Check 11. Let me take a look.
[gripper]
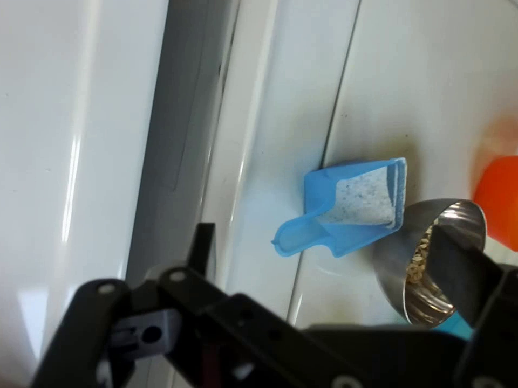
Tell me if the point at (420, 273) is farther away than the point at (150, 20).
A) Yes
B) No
A)
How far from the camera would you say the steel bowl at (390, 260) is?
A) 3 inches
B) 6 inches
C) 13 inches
C)
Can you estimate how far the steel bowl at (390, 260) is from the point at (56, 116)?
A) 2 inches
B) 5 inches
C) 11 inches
C)
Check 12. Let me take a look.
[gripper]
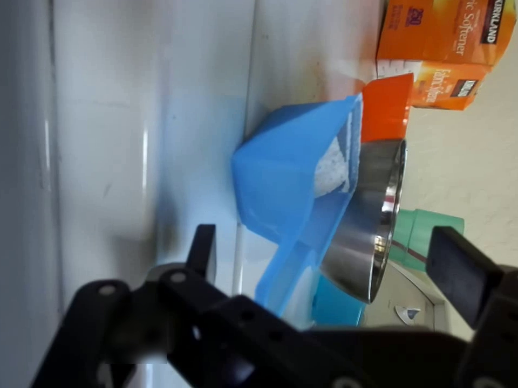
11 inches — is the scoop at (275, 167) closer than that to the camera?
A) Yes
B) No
A)
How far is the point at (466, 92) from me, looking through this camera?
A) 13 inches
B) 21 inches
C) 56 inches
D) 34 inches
B)
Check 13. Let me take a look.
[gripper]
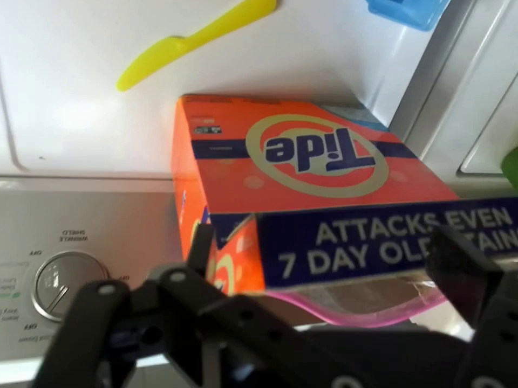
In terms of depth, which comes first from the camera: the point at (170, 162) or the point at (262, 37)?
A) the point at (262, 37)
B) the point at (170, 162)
A)
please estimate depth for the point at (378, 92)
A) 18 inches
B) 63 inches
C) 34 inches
A)
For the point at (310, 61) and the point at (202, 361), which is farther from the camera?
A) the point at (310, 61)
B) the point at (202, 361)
A)
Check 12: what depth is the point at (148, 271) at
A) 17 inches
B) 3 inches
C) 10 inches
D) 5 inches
D)
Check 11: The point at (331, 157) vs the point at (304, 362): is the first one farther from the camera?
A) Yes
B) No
A)
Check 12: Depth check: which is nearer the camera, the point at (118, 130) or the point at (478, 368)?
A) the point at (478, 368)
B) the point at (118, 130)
A)
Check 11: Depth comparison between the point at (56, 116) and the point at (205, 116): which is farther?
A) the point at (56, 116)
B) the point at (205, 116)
B)
